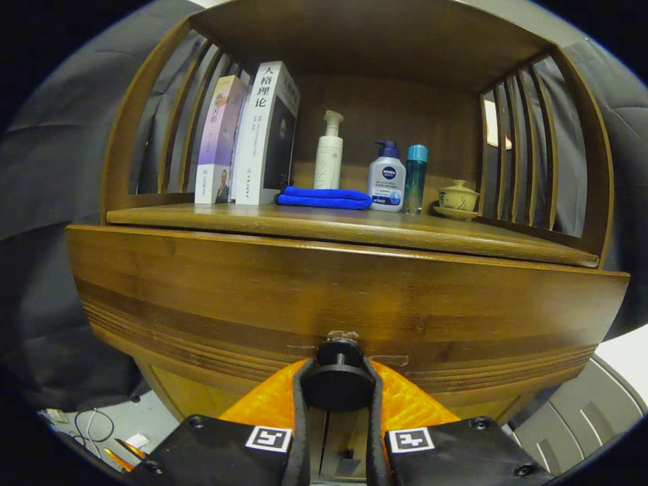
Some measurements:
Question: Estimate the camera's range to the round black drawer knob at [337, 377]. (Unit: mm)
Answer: Somewhere near 101 mm.

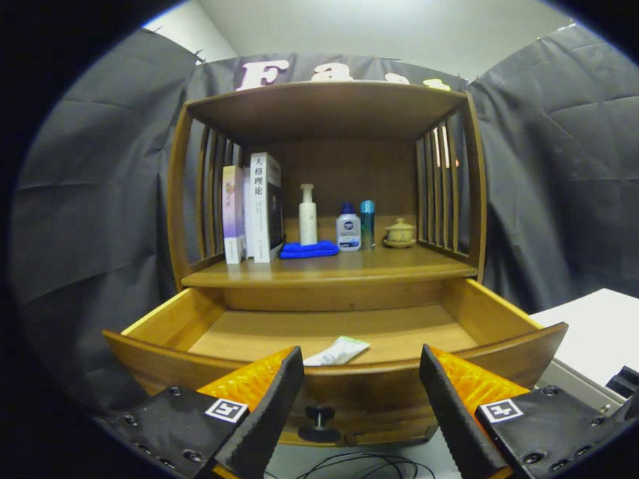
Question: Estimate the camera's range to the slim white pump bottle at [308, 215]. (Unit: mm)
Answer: Somewhere near 592 mm.

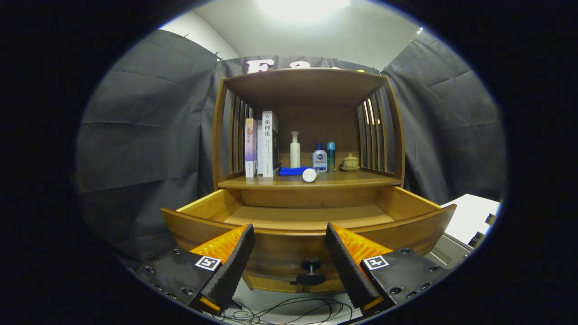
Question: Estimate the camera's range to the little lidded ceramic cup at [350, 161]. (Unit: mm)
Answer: Somewhere near 593 mm.

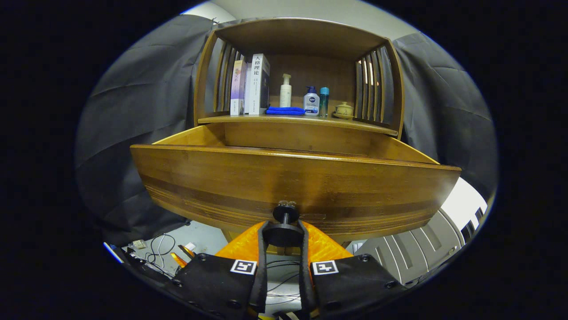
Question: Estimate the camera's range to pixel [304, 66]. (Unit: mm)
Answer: Somewhere near 510 mm.

